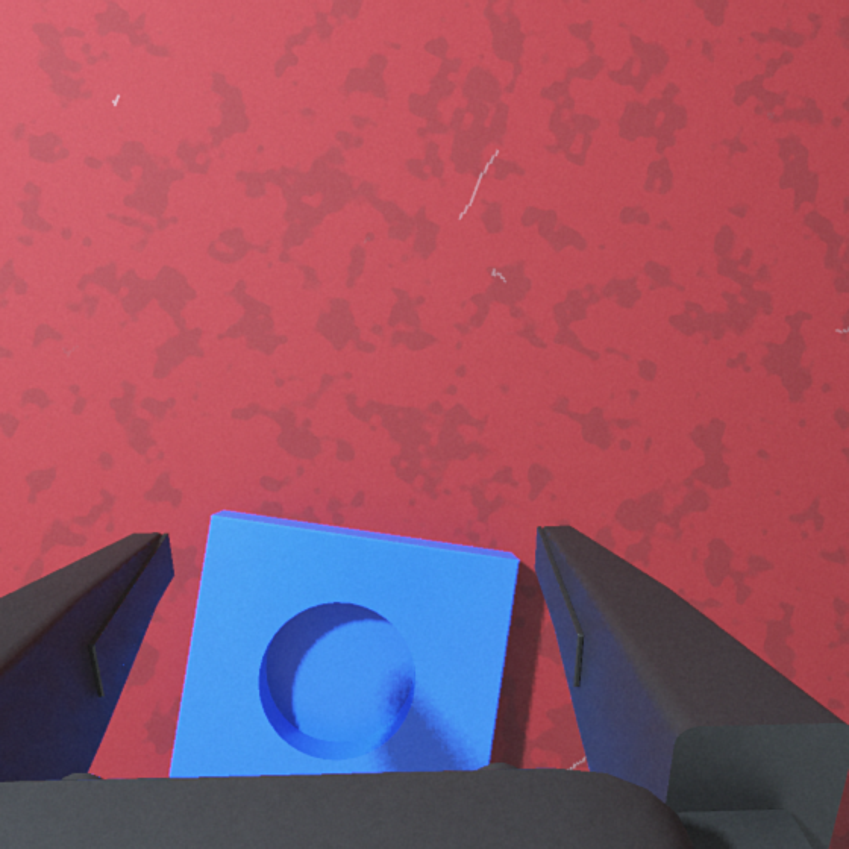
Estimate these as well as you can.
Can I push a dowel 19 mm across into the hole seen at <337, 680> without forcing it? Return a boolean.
true
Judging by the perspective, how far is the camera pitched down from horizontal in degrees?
87
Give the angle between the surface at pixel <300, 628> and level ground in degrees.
0
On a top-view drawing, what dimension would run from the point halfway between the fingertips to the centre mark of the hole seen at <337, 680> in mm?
41
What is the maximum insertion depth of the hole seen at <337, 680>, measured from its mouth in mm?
11
